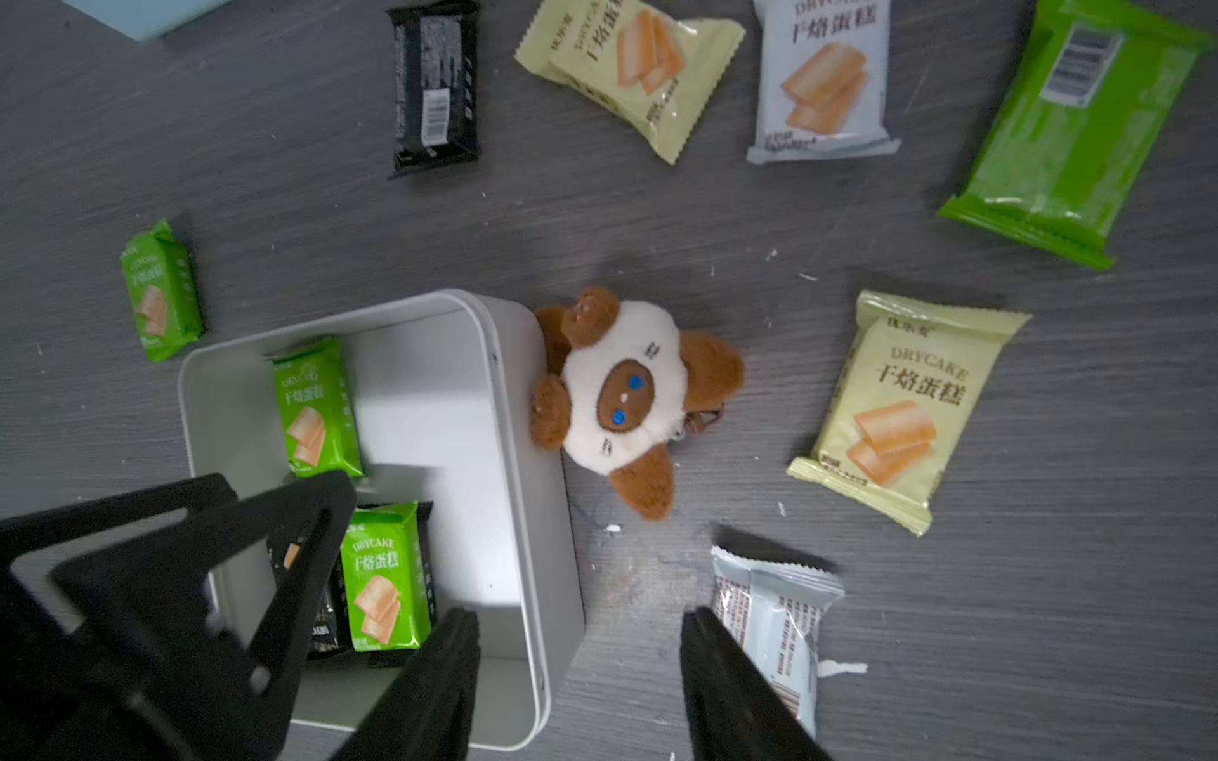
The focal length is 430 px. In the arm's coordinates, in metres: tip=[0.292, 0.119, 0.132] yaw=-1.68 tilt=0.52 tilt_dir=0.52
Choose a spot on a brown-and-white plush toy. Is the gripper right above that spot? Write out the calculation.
Brown-and-white plush toy: pixel (619, 395)
Going straight down, the gripper lands at: (661, 503)
Gap right in the image ≈ -0.019 m
Gap up in the image ≈ 0.041 m
Image right, in the arm's axes = (cos(yaw), sin(yaw)) = (cos(-1.68), sin(-1.68)) = (-0.109, -0.994)
Image up, in the arm's axes = (-sin(yaw), cos(yaw)) = (0.994, -0.109)
Move = gap right * image right + gap up * image up = -0.019 * (-0.109, -0.994) + 0.041 * (0.994, -0.109) = (0.043, 0.014) m
Goal = tip + move = (0.292, 0.119) + (0.043, 0.014) = (0.335, 0.133) m
Length of the move = sqrt(0.043^2 + 0.014^2) = 0.045 m
Lined up (within 0.02 m)? 0.045 >= 0.02, so no
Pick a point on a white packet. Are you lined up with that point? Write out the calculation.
White packet: pixel (771, 626)
Going straight down, the gripper lands at: (661, 503)
Gap right in the image ≈ 0.045 m
Gap up in the image ≈ -0.052 m
Image right, in the arm's axes = (cos(yaw), sin(yaw)) = (cos(-1.68), sin(-1.68)) = (-0.109, -0.994)
Image up, in the arm's axes = (-sin(yaw), cos(yaw)) = (0.994, -0.109)
Move = gap right * image right + gap up * image up = 0.045 * (-0.109, -0.994) + (-0.052) * (0.994, -0.109) = (-0.057, -0.039) m
Goal = tip + move = (0.292, 0.119) + (-0.057, -0.039) = (0.235, 0.080) m
Length of the move = sqrt((-0.057)^2 + (-0.039)^2) = 0.069 m
Lined up (within 0.02 m)? 0.069 >= 0.02, so no
